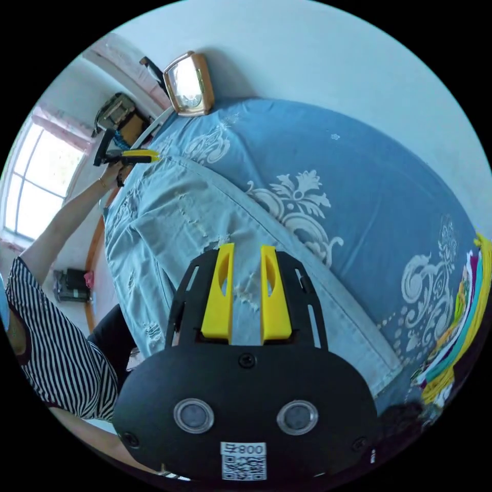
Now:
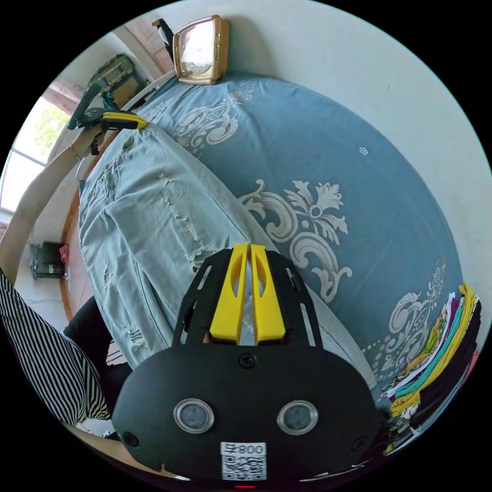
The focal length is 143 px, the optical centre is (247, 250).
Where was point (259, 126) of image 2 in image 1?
[246, 141]
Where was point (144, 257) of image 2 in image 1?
[164, 257]
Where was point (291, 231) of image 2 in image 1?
[279, 214]
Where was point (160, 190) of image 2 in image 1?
[175, 204]
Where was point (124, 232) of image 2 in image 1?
[147, 240]
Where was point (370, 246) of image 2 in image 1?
[357, 214]
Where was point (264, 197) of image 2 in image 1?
[254, 193]
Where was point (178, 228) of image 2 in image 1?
[190, 230]
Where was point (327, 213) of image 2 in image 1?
[309, 194]
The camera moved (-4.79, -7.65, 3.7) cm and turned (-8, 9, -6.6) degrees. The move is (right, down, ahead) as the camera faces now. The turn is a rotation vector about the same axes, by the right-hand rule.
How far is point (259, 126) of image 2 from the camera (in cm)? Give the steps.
Same point in image 1: (246, 141)
Lens distortion: too large to triangulate
Estimated depth ≈ 28.8 cm
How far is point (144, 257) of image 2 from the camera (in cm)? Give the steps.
Same point in image 1: (164, 257)
Lens distortion: too large to triangulate
Estimated depth ≈ 29.3 cm
